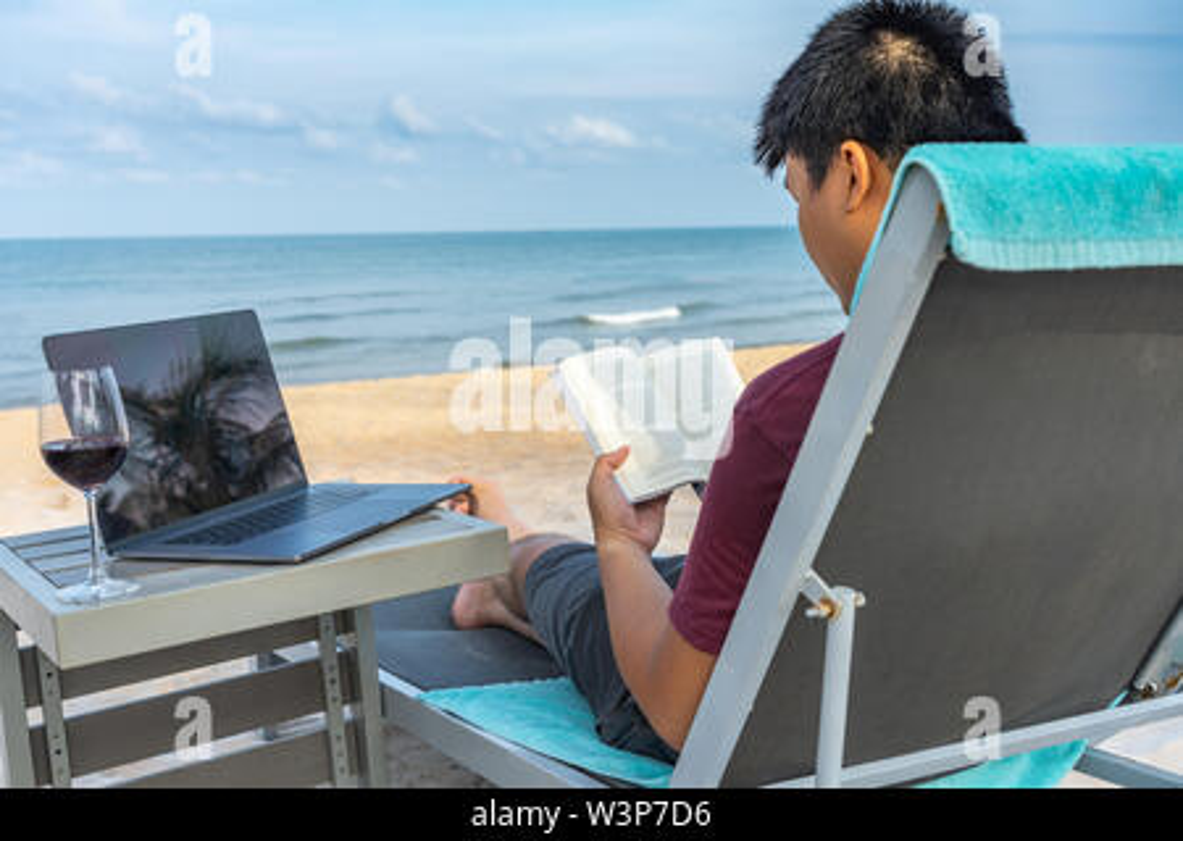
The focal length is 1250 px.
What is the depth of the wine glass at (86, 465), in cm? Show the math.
Edges: (77, 369), (98, 602)
True size ≈ 26.0 cm
Size in pixels = √((98 − 77)² + (602 − 369)²) = 234 px
Depth = focal length × true size ÷ size in pixels = 1250 × 26.0 ÷ 234 = 138.9 cm
